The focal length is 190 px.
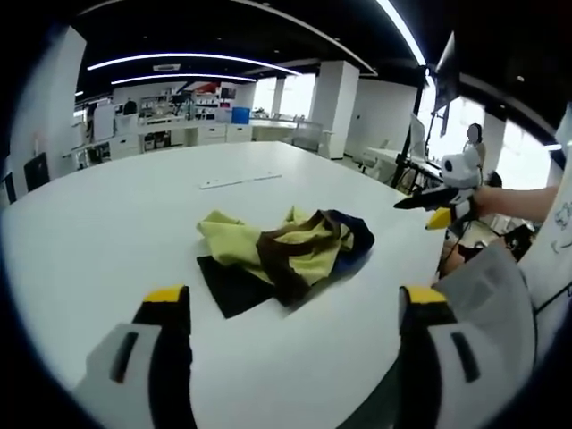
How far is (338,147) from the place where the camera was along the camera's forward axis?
14.814 feet

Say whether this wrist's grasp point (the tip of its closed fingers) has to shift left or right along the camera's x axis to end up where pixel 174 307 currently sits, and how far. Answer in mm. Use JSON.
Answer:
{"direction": "left", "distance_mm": 57}

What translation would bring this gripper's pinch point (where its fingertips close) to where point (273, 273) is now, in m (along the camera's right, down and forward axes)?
(-0.024, 0.036, 0.122)

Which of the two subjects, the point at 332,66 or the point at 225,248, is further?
the point at 332,66

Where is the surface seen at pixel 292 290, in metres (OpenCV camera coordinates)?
(-0.001, 0.108, 0.237)

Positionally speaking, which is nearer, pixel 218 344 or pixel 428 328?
pixel 428 328

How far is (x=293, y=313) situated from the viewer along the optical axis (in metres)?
0.23

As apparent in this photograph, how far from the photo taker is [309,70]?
468.0 centimetres

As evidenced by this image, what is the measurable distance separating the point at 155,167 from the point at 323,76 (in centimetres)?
466.4

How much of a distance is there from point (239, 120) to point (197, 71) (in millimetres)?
4660

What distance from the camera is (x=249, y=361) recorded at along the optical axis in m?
0.16

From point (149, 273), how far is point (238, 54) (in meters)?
5.77

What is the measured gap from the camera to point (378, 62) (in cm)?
312.8

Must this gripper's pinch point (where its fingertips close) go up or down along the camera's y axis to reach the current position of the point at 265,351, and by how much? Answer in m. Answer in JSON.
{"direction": "down", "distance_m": 0.116}

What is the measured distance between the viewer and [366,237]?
0.35 metres

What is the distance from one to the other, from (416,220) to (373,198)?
17.7 cm

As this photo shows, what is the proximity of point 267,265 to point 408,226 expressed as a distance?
18.12 inches

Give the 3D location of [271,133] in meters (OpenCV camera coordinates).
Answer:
(-0.366, -1.261, 2.933)

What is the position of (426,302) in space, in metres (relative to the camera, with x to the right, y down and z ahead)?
(0.070, 0.049, 0.071)

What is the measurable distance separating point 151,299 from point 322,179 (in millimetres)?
689

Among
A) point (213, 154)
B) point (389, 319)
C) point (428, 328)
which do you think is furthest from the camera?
point (213, 154)

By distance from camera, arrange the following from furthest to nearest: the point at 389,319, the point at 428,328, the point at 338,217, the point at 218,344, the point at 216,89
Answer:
the point at 216,89, the point at 338,217, the point at 389,319, the point at 218,344, the point at 428,328

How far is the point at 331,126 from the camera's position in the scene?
4087mm

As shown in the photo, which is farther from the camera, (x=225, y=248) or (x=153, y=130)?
(x=153, y=130)

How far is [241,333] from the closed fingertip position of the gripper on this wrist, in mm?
136

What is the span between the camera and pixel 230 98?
14.765 feet

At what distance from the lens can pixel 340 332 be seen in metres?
0.20
